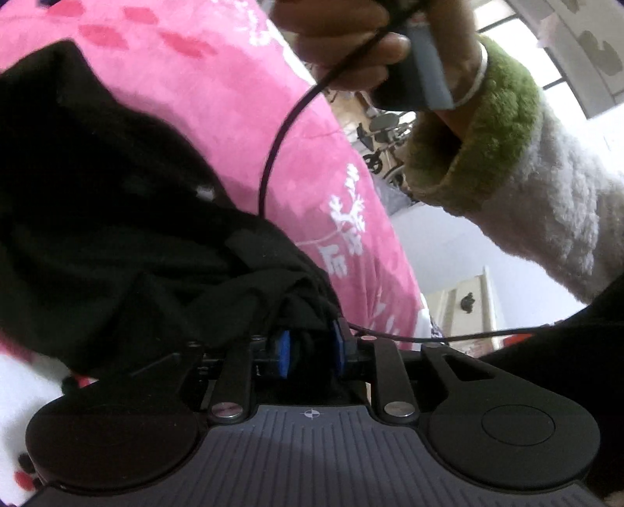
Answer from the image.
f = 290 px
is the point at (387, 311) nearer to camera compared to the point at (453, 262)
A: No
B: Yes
B
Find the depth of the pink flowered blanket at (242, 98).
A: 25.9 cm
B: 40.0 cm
A
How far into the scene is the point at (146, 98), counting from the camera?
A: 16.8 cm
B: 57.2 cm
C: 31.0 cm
A
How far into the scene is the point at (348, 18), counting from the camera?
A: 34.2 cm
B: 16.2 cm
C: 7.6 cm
C
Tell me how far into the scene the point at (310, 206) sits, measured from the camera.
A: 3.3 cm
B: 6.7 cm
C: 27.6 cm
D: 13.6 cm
C
